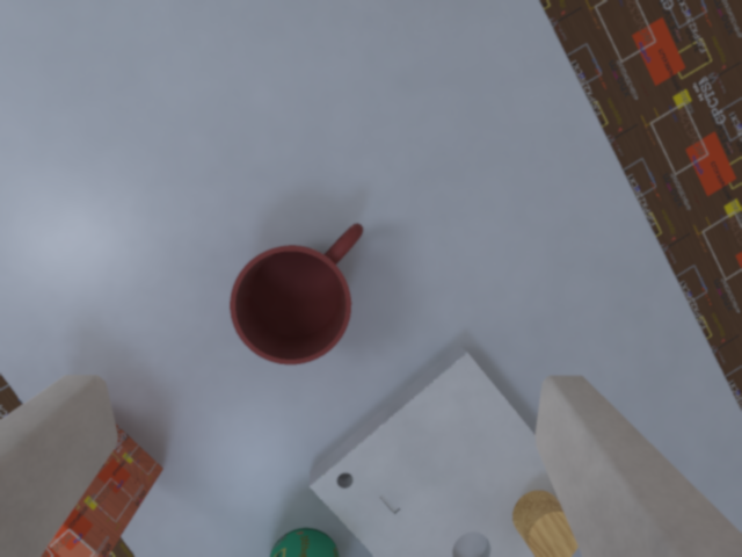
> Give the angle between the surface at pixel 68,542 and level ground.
0°
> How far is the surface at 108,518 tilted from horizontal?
90°
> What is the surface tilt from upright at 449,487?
90°
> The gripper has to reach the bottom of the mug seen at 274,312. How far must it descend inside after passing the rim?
3 in
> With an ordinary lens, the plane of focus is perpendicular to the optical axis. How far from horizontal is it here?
8°
